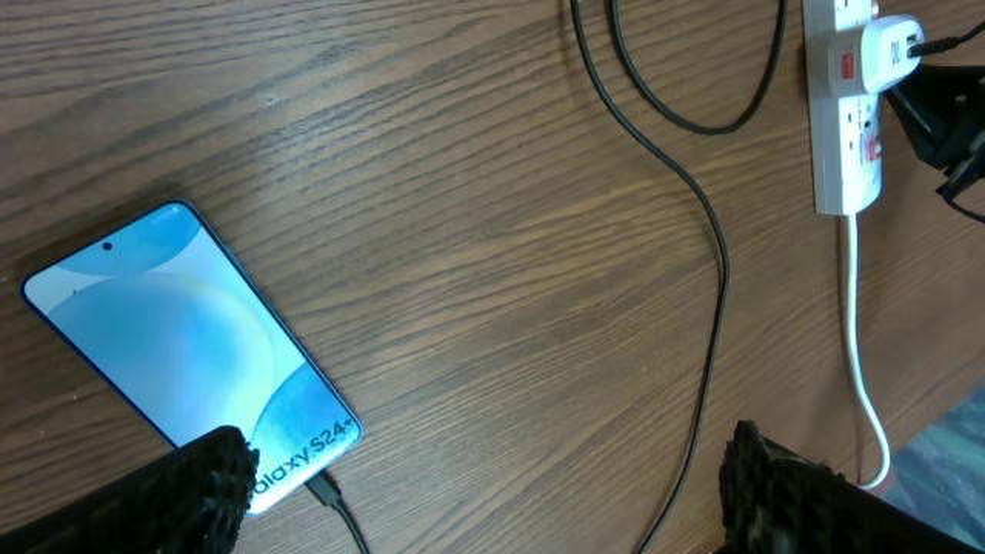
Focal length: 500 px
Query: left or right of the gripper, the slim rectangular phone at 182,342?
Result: left
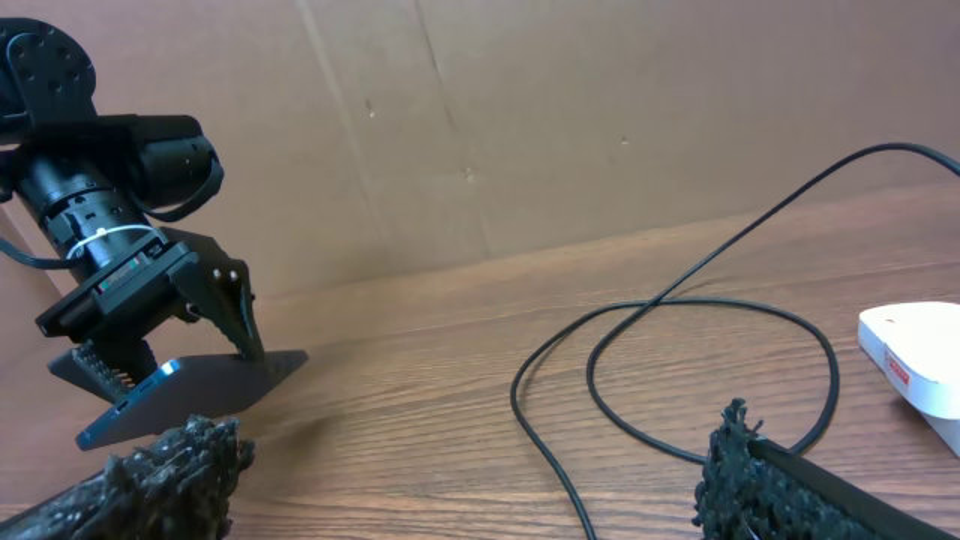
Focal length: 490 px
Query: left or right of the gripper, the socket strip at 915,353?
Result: right
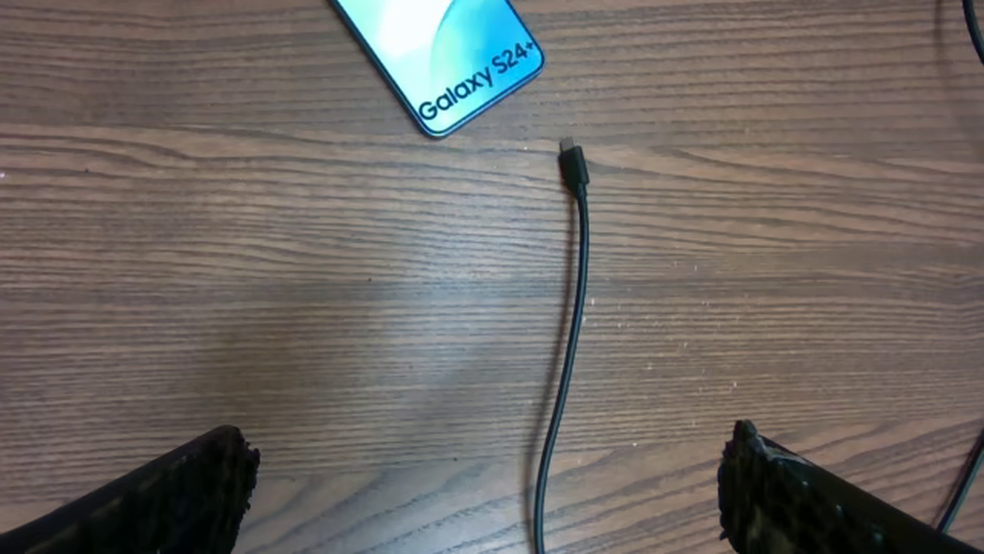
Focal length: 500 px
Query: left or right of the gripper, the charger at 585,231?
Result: right
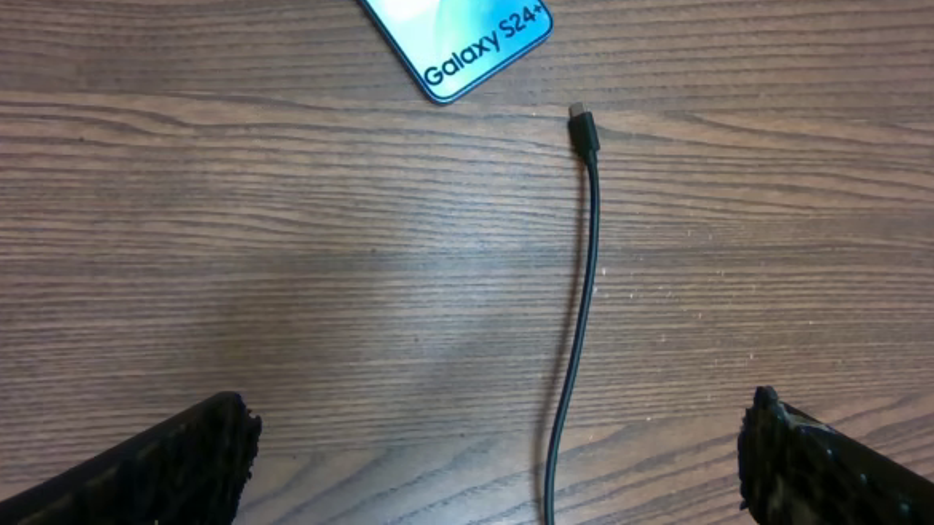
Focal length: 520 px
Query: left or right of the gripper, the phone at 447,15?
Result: left
